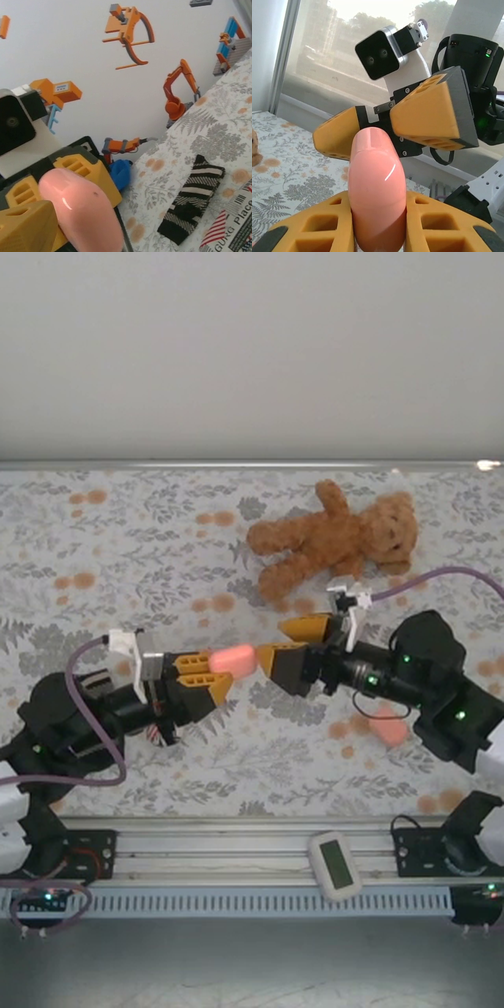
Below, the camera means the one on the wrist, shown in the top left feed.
[request] Along the approach axis, how far is the striped sock at (192, 198) ahead of the jaws in inches?
[reply] 10.8
